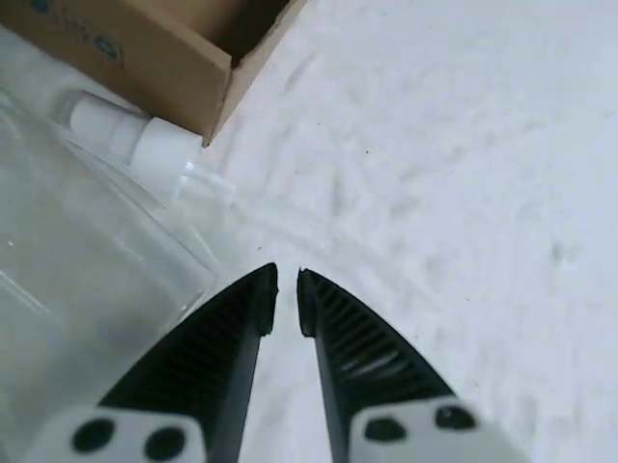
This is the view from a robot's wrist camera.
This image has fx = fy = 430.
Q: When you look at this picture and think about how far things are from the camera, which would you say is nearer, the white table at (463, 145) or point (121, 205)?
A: point (121, 205)
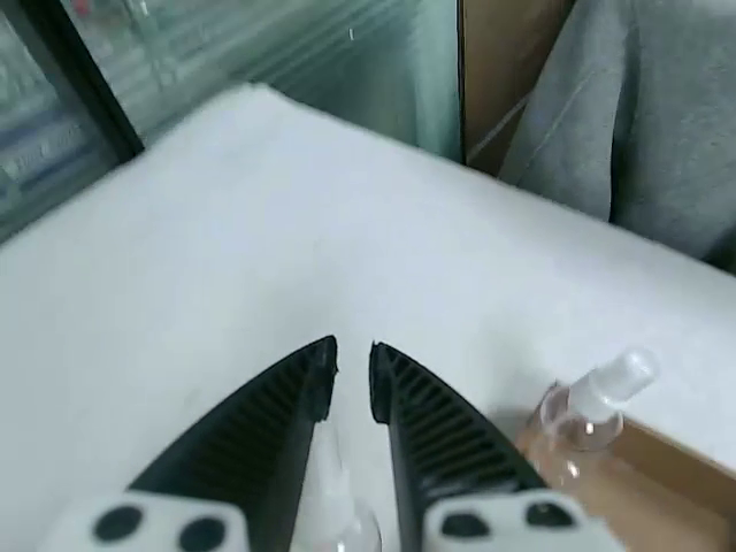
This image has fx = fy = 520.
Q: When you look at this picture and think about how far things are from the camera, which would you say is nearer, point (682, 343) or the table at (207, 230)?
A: point (682, 343)
